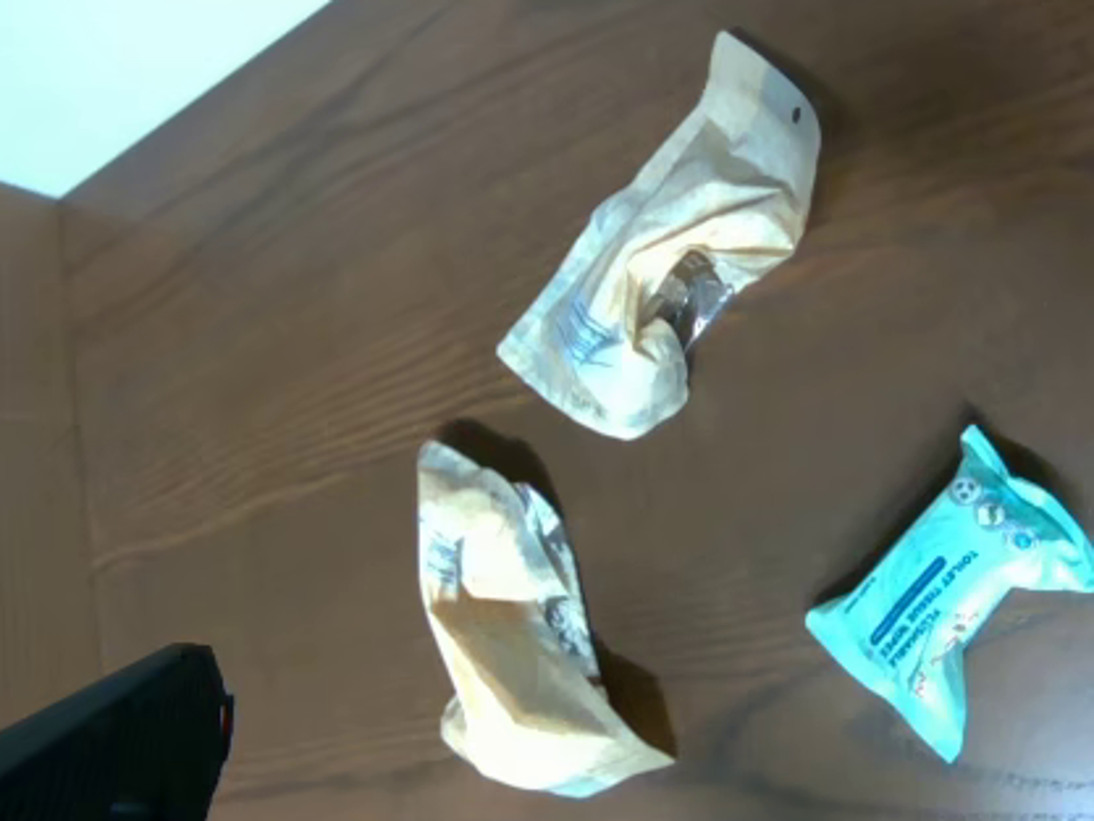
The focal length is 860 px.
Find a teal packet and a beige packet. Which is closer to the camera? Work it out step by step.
Teal packet: pixel (998, 539), depth: about 34.6 cm
Beige packet: pixel (531, 722), depth: about 42.8 cm
Compare the depths: 34.6 < 42.8
Closer: teal packet
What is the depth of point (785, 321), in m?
0.447
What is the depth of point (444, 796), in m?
0.513
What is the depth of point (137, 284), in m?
0.712
